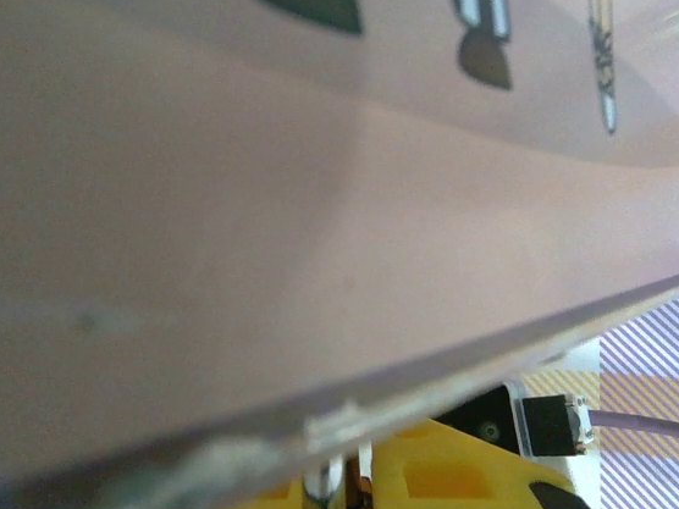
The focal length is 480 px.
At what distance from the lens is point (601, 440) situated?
544mm

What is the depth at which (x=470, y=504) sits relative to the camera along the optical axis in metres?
0.059

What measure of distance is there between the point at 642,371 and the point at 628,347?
0.099 ft

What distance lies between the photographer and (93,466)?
3.6cm

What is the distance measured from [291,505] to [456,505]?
20 mm

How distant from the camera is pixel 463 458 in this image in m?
0.071

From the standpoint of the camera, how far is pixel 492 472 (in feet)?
0.215

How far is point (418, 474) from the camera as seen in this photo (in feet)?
0.232

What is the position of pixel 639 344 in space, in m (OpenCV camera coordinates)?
(0.341, 0.103, 0.540)

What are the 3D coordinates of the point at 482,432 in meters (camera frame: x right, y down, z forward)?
(0.059, 0.073, 0.197)

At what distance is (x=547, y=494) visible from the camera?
6.0 centimetres

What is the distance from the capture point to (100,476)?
0.118ft

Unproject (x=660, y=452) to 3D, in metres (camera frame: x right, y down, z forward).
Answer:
(0.354, 0.219, 0.524)

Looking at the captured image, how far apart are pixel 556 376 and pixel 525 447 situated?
424mm

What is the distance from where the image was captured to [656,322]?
1.759 feet
